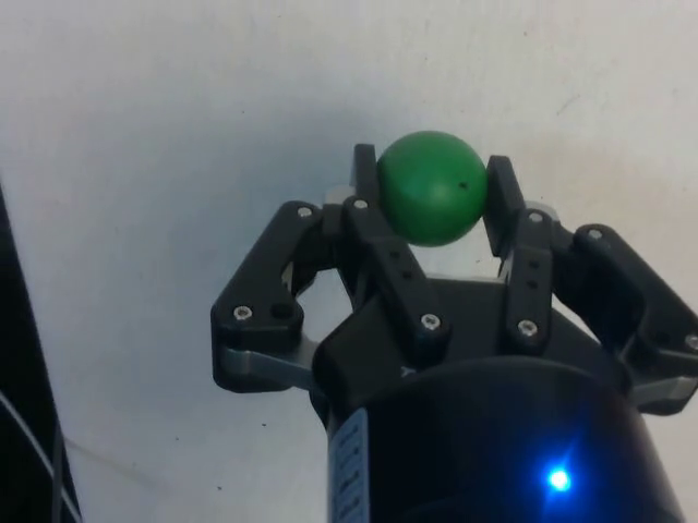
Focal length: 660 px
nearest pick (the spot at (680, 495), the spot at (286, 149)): The spot at (286, 149)
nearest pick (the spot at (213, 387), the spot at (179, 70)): The spot at (179, 70)
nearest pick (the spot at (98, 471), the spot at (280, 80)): The spot at (280, 80)
